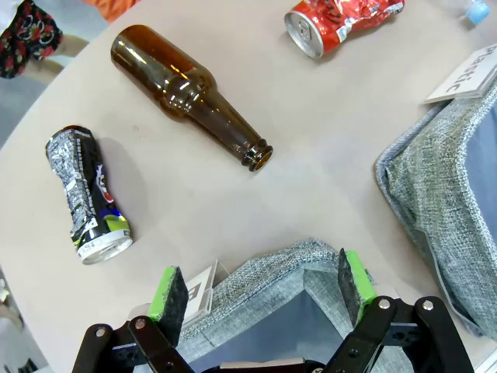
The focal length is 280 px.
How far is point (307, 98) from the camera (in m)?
0.248
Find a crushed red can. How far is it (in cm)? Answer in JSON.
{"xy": [320, 25], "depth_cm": 20.8}
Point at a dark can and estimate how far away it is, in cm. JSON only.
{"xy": [101, 233], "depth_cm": 21.7}
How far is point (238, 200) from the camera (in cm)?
24.9
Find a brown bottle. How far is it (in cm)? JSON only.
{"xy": [172, 78], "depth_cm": 21.9}
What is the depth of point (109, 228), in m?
0.223
